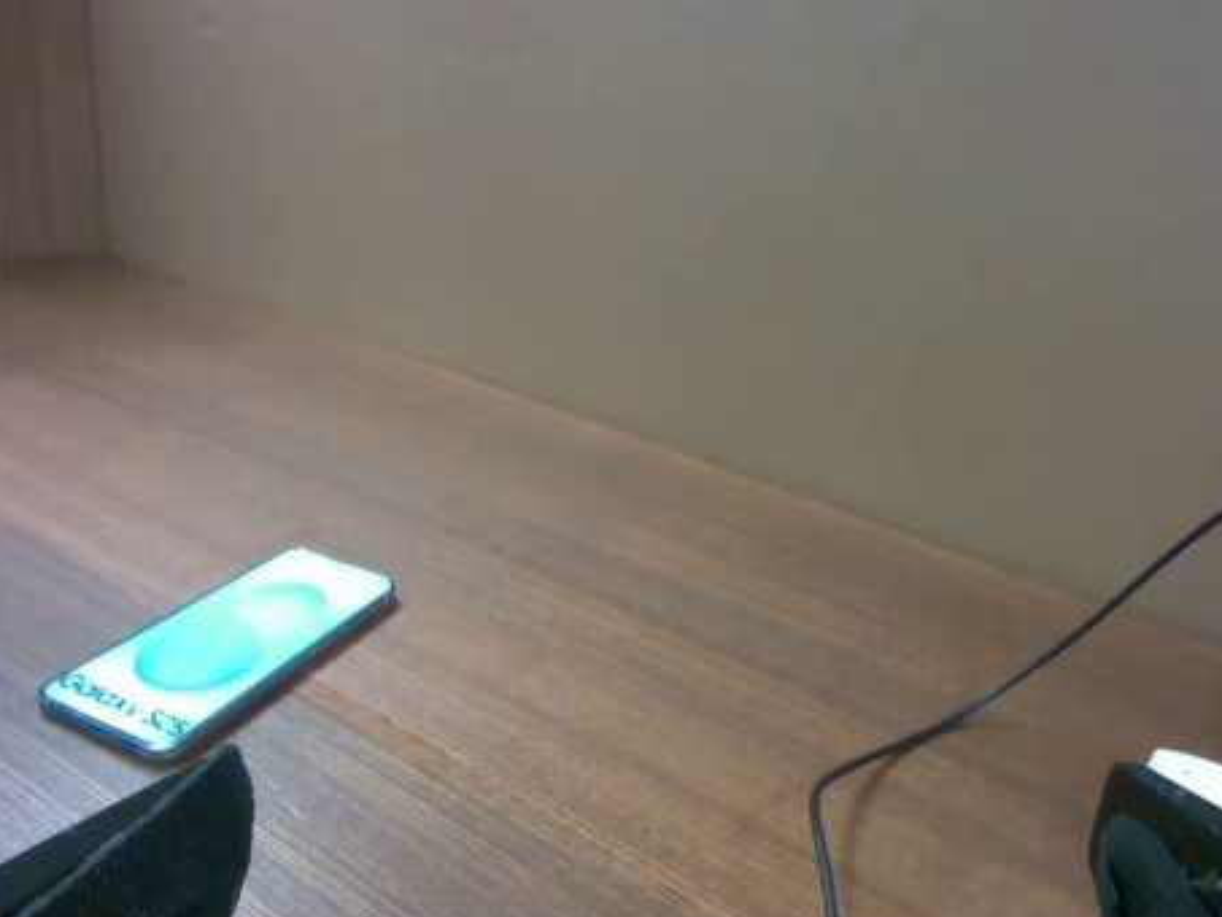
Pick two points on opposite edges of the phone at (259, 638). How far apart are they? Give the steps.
Real size ≈ 14.1 cm
Edges: (90, 732), (373, 575)
Size in the image = √((373 - 90)² + (732 - 575)²) = 324 px
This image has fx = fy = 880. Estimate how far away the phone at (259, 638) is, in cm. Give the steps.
Depth = focal length × real size / size in the image = 880 × 14.1 / 324 = 38.3 cm
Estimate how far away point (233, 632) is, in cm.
39.2
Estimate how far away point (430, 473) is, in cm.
59.1
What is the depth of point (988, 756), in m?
0.41
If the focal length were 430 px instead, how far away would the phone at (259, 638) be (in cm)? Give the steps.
Depth = focal length × real size / size in the image = 430 × 14.1 / 324 = 18.7 cm
